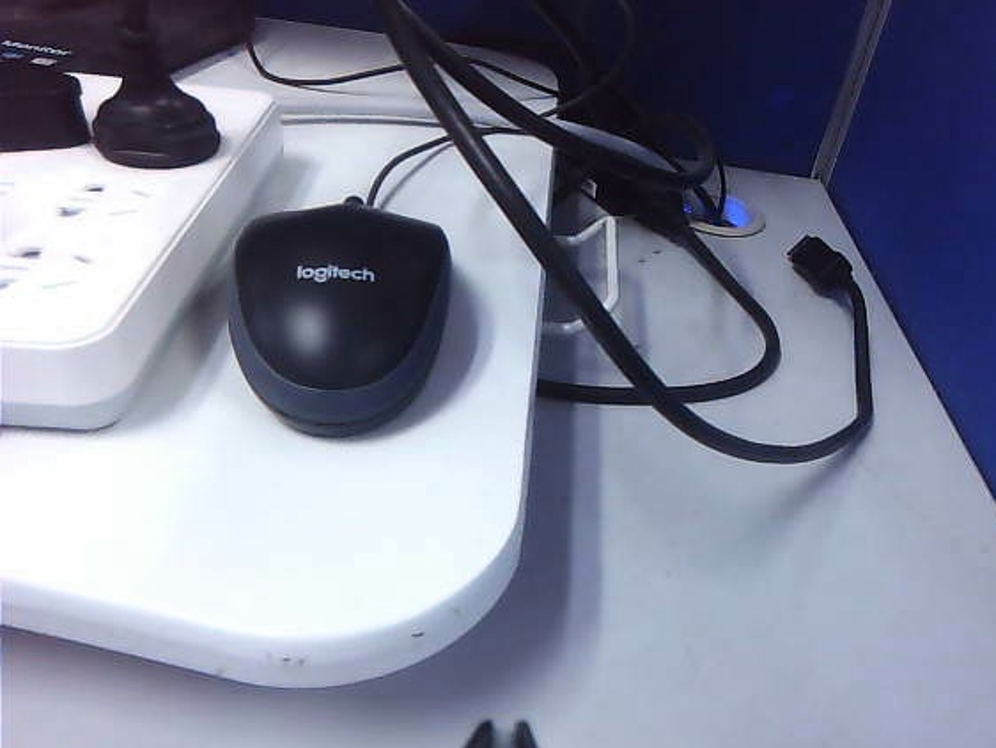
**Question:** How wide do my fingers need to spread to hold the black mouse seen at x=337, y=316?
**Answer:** roughly 2.3 inches

